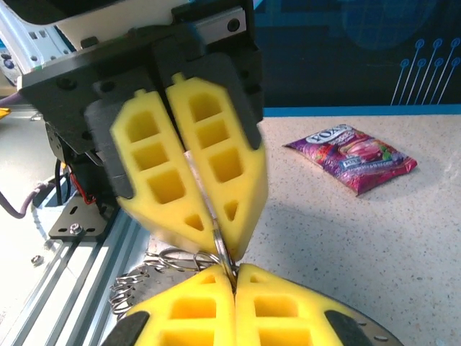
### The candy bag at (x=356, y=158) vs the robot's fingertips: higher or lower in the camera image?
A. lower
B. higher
B

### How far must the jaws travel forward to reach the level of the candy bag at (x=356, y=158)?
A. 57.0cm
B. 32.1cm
B

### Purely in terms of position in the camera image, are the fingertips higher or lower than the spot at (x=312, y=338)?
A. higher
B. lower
A

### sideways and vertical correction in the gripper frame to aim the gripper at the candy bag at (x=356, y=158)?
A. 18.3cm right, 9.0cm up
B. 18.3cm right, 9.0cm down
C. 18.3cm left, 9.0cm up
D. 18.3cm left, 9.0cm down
B

